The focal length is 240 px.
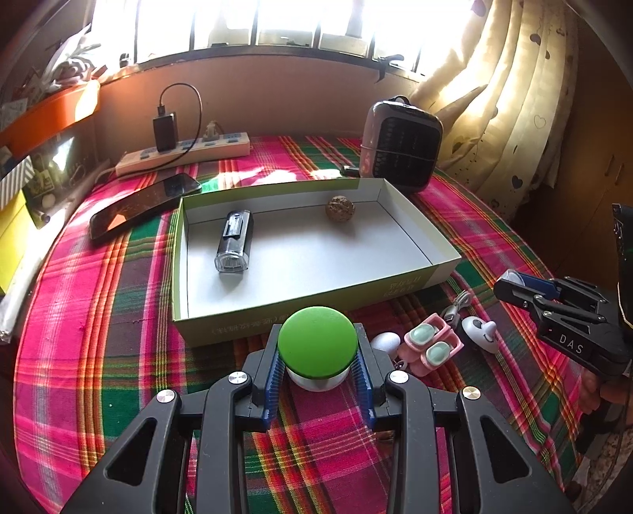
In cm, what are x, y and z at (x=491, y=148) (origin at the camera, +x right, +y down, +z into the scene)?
(54.5, -37.4, 54.6)

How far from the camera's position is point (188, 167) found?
34.2 centimetres

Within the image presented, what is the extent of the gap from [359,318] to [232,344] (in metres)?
0.098

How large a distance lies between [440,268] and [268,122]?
19.39 inches

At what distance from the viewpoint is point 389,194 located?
282 mm

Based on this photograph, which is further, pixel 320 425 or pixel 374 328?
pixel 374 328

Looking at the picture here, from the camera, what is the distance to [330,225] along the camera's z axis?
0.260 meters

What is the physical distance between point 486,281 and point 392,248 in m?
0.127

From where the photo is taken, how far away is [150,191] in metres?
0.261

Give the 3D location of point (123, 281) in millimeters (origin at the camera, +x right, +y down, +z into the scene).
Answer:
(-179, 12, 175)

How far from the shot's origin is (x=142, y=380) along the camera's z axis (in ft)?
0.408

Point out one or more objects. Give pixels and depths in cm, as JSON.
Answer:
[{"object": "green-capped white jar", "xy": [317, 342], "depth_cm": 9.6}, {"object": "black flashlight", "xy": [234, 245], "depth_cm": 19.2}, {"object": "shallow cardboard box", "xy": [310, 254], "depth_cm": 22.6}, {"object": "walnut", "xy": [339, 208], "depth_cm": 24.8}]

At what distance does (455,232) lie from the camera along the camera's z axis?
297mm

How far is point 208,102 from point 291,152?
0.244 metres

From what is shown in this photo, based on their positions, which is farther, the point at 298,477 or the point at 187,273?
the point at 187,273

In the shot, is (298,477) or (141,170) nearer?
(298,477)

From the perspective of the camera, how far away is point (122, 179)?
12.10 inches

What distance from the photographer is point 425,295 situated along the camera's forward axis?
211 millimetres
